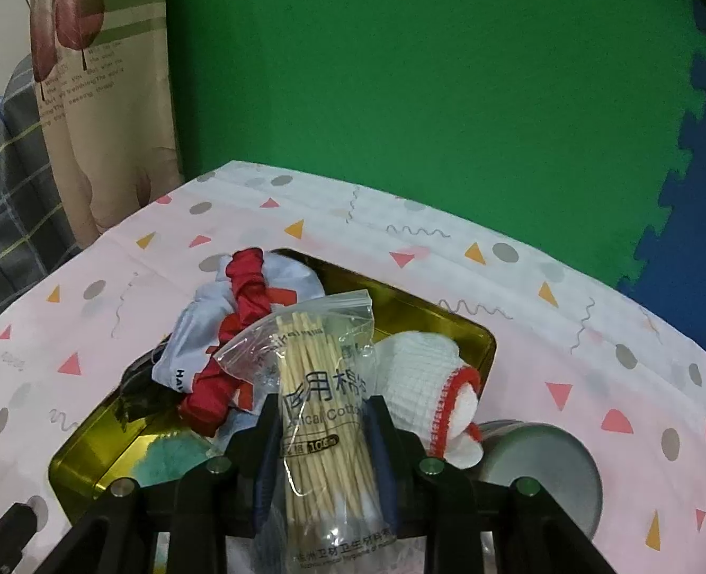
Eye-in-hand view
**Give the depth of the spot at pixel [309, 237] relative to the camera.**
About 33.9 centimetres from the camera.

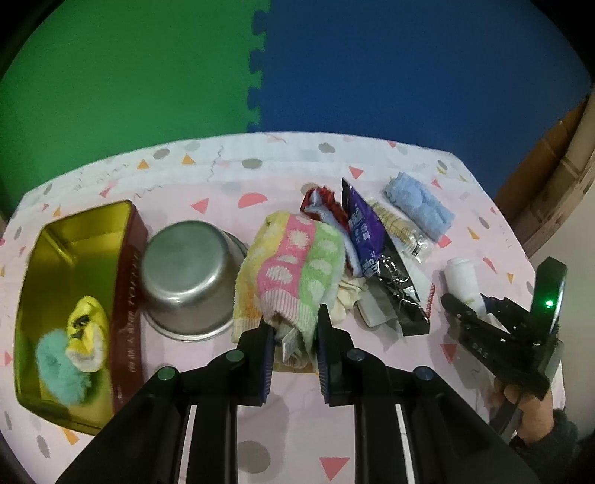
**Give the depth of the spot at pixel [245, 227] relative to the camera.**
About 26.0 centimetres from the camera.

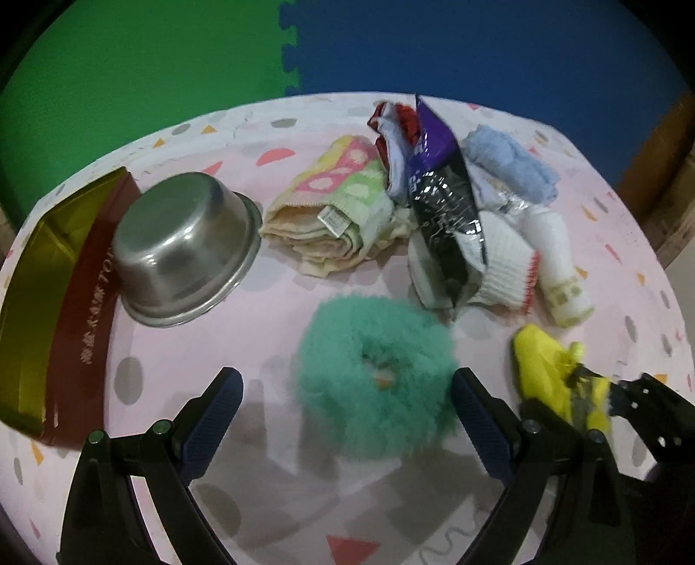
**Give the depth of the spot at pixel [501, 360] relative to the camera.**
About 13.8 centimetres from the camera.

